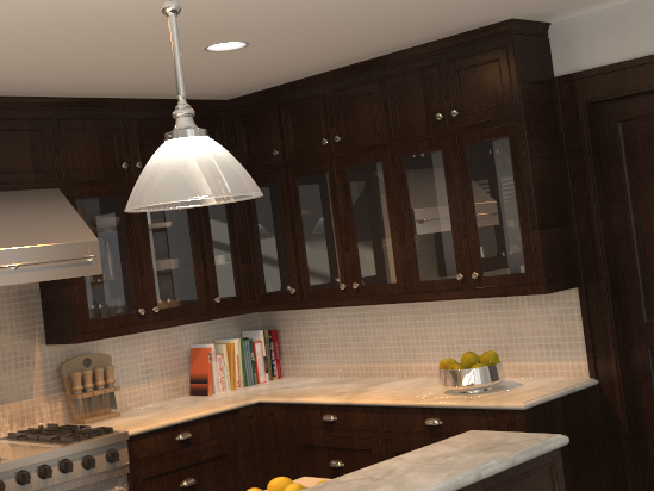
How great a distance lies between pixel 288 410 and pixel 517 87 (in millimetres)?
2064

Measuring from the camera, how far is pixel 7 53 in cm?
414

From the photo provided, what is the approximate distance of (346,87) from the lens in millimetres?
5492

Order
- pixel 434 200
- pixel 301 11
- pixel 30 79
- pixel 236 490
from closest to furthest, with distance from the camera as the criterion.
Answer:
pixel 301 11
pixel 30 79
pixel 434 200
pixel 236 490

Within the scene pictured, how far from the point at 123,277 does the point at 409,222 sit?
1.53 metres

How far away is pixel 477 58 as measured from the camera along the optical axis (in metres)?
4.91

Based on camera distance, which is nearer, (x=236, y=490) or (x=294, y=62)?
(x=294, y=62)

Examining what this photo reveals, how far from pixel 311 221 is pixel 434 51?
1211 mm

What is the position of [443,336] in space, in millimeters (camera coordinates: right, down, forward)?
(614, 479, 5571)

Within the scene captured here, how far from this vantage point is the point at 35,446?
4923mm

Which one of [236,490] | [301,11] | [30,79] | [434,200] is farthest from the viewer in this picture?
[236,490]

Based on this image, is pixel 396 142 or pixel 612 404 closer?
pixel 612 404

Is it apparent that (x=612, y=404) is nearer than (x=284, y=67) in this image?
Yes

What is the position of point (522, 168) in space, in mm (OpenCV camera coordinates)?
(887, -350, 4793)

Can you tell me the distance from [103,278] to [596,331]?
8.11ft

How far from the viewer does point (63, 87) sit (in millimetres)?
5055

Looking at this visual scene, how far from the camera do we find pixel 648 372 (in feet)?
16.0

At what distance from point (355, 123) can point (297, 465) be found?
1817 mm

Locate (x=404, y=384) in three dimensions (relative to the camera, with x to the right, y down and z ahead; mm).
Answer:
(402, 722, 5512)

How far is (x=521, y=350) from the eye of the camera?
524cm

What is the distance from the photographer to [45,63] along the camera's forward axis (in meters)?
4.44

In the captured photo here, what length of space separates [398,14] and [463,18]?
0.40m

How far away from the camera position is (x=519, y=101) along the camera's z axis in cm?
477
